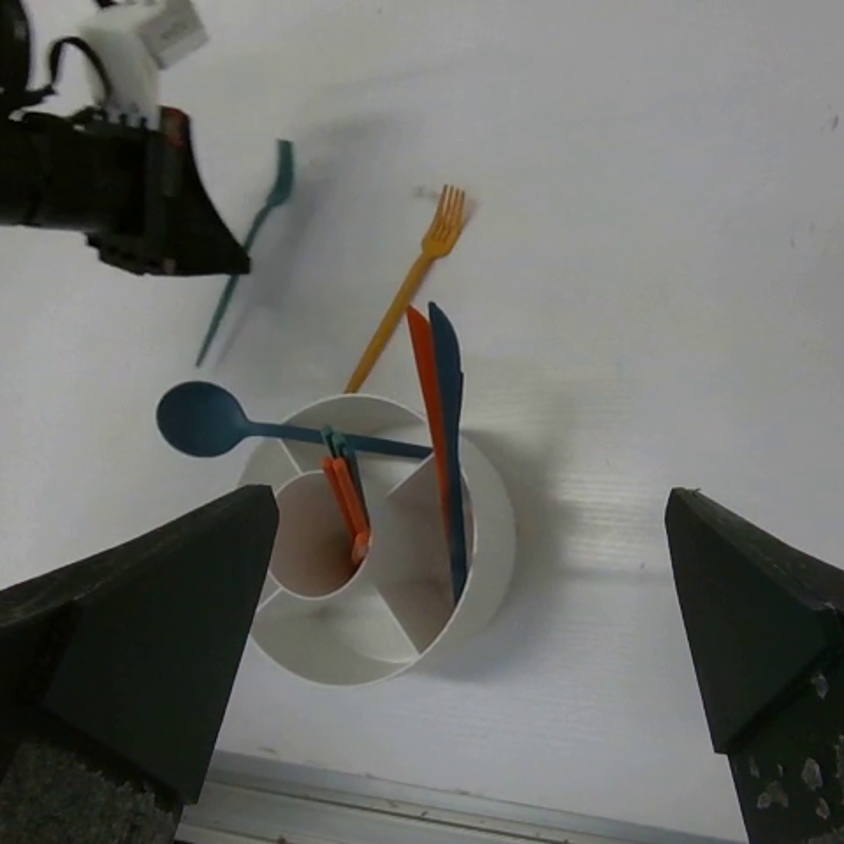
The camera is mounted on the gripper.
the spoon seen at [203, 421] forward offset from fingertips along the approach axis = 14.8 centimetres.
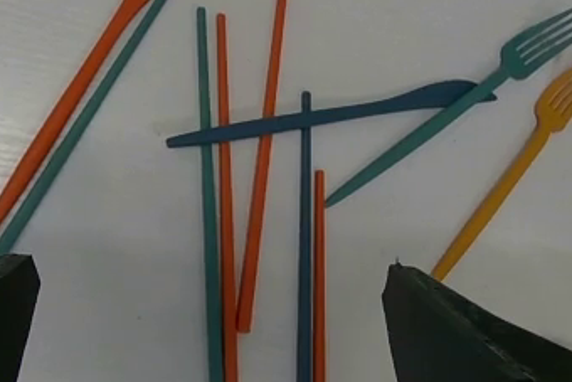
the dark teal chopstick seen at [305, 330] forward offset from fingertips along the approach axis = 8.2 centimetres.
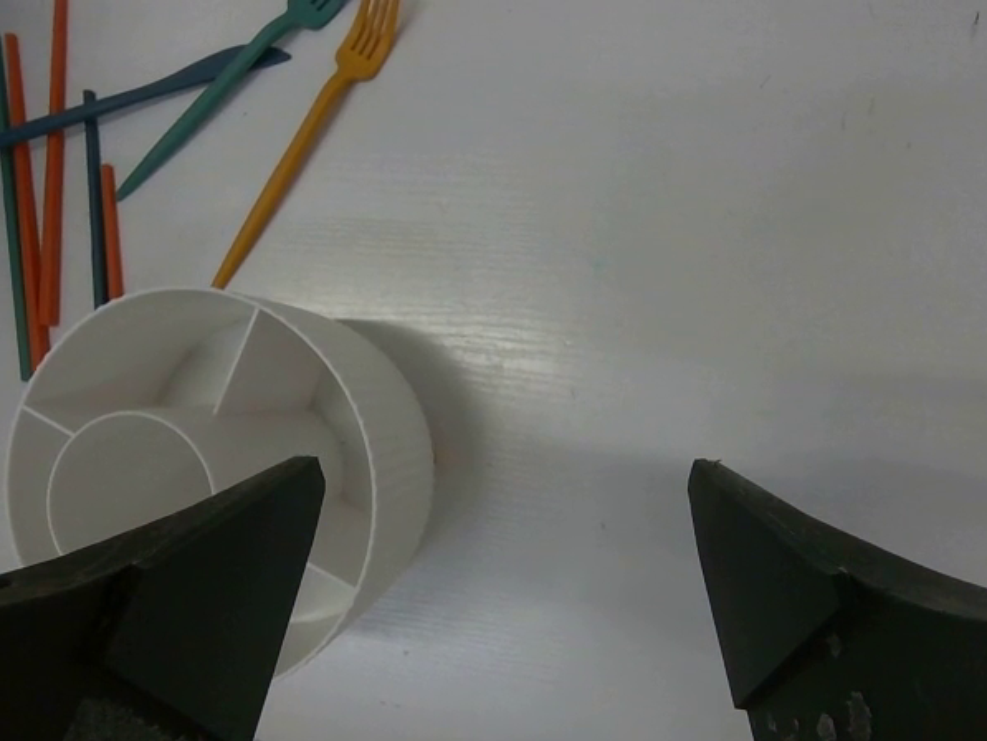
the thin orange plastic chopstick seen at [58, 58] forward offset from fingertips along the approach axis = 26.7 centimetres.
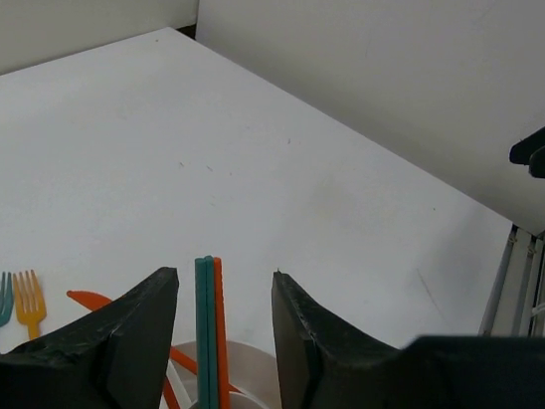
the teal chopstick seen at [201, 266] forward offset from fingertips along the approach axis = 1.7 centimetres.
